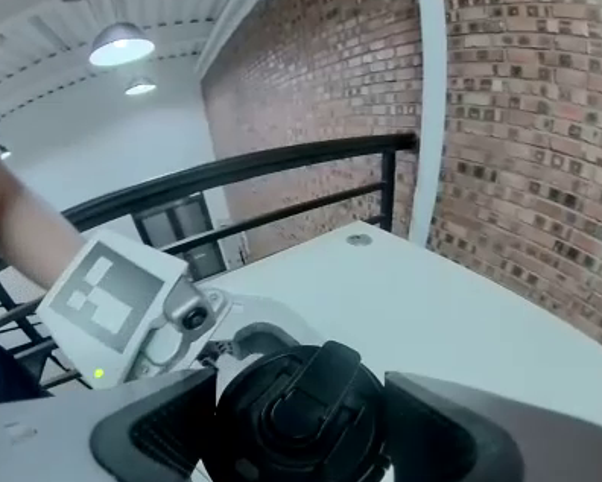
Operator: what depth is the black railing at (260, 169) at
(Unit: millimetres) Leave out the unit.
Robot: 744
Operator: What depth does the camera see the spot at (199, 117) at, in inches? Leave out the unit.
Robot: 160.6
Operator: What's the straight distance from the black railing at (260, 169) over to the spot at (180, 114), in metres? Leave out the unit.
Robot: 4.393
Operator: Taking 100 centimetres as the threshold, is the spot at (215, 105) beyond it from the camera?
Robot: yes
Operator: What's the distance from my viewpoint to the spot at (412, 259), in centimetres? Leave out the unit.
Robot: 47.9
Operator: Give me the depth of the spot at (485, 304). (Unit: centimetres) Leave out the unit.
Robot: 33.8
